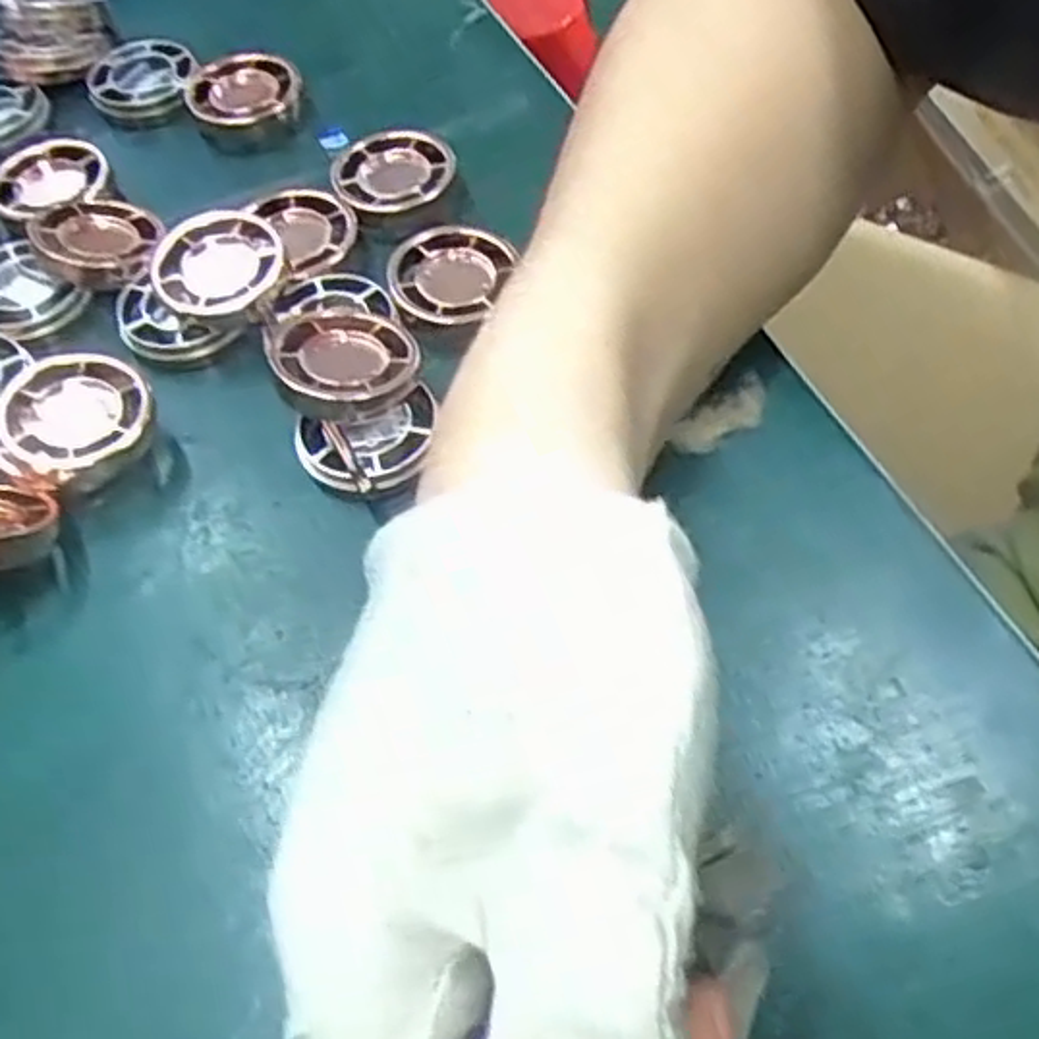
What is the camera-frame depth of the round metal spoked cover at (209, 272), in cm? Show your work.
Edge pixels: (149, 265), (287, 265)
Real size across the view ~ 4.0 cm
Apparent size = 287 - 149 = 138 px
Focal length ~ 1110 px
Distance = focal length * real size / apparent size = 1110 * 4.0 / 138 = 32.2 cm
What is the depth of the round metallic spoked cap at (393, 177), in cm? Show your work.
Edge pixels: (329, 172), (457, 172)
Real size across the view ~ 4.1 cm
Apparent size = 457 - 329 = 128 px
Distance = focal length * real size / apparent size = 1110 * 4.1 / 128 = 35.6 cm
